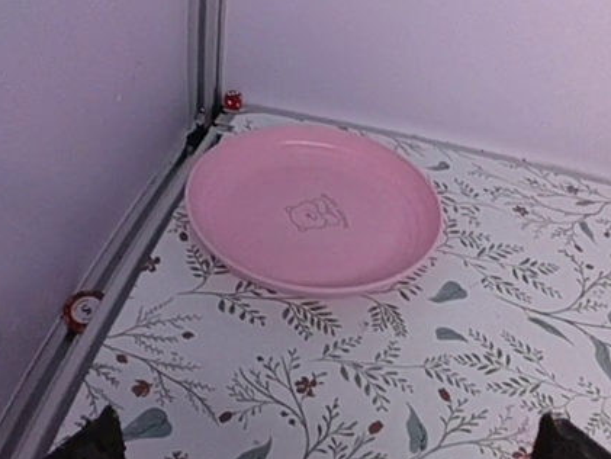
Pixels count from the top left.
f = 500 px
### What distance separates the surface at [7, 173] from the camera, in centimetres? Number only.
25.7

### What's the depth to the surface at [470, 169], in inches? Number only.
18.9

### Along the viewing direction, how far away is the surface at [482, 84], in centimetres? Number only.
48.8

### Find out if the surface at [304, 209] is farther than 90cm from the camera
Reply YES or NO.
NO

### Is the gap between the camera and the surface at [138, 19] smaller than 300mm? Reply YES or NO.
NO

